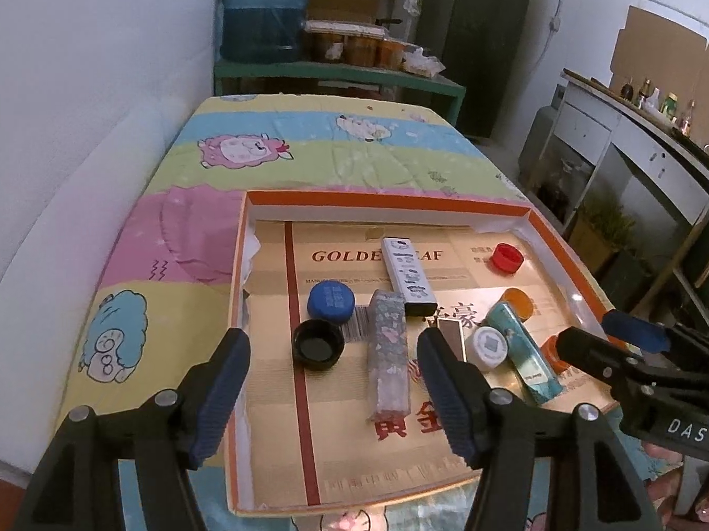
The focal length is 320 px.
Suppose the frame gets spun around a half turn. Would the white cap seen at column 485, row 345 then be to the left or right of the blue cap seen at column 332, row 298? left
If the white cap seen at column 485, row 345 is the target, which direction of camera turn would correct the aim, right or left? right
